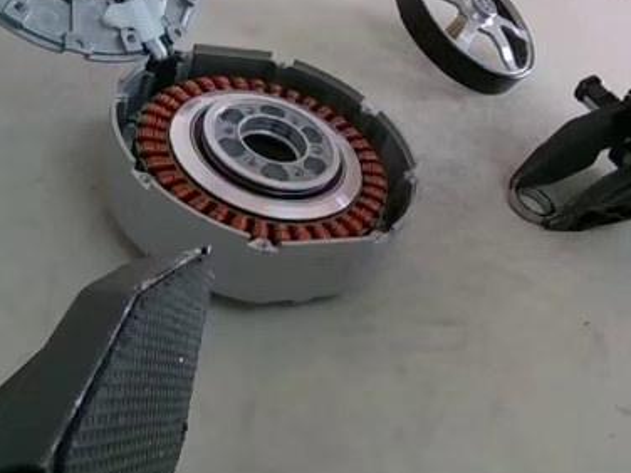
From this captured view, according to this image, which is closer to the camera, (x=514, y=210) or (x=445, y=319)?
(x=445, y=319)

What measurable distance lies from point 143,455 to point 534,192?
233mm

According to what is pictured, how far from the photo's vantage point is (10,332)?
0.503 ft

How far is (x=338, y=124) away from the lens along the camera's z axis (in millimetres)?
217

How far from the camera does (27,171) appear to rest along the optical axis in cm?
18.5

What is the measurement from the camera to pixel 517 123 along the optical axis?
0.32 m

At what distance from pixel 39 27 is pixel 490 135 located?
0.670ft

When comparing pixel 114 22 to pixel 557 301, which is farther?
pixel 557 301

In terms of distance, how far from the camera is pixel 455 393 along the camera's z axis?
18.8 centimetres

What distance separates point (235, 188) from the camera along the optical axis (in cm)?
18.1

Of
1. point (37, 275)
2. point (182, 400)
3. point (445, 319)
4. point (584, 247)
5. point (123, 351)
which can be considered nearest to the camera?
point (123, 351)

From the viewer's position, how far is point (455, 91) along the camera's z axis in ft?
1.06

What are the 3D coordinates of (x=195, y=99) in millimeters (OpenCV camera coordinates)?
(-36, -42, 204)

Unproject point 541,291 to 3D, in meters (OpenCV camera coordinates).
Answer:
(0.082, 0.020, 0.236)

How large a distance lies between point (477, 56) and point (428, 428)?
0.714ft

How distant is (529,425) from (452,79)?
0.20m

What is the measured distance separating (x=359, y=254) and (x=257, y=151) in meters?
0.05

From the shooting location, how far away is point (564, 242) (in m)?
0.26

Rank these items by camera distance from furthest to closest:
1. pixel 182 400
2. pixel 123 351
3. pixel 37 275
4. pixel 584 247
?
1. pixel 584 247
2. pixel 37 275
3. pixel 182 400
4. pixel 123 351

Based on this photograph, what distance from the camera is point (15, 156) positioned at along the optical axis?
0.615 ft

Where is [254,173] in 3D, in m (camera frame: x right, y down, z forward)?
(-0.017, -0.018, 0.185)

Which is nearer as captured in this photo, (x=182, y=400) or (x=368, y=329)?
(x=182, y=400)

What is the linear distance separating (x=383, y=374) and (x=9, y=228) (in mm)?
104
